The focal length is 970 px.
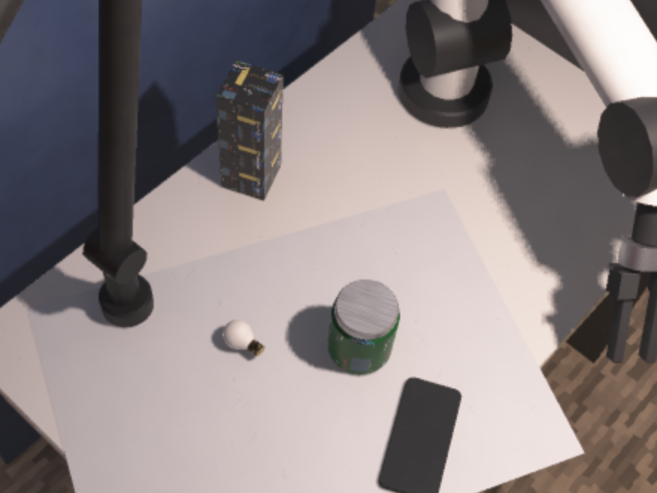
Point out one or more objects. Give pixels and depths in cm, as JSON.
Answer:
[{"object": "bulb", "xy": [241, 336], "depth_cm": 123.7}, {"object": "jar", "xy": [363, 326], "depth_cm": 116.7}, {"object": "box", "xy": [250, 129], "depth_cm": 126.8}, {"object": "phone", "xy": [420, 439], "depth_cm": 120.3}]

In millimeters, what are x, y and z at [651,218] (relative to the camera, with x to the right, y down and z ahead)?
(368, -31, 1100)

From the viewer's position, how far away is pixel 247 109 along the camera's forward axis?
1237mm

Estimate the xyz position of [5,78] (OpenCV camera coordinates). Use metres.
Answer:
(-0.403, -0.209, 1.215)

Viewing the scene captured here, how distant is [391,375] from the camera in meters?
1.258

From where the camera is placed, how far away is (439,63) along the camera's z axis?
1368 mm

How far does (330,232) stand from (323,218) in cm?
2.5

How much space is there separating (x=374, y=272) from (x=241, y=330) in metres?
0.216

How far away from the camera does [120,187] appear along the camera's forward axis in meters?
1.067

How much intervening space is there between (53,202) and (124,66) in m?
0.564

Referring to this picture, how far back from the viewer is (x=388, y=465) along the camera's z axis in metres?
1.183

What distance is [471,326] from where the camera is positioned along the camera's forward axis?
130.4 centimetres

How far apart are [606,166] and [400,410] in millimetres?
392

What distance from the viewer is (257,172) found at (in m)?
1.342

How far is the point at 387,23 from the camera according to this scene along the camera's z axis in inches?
62.94
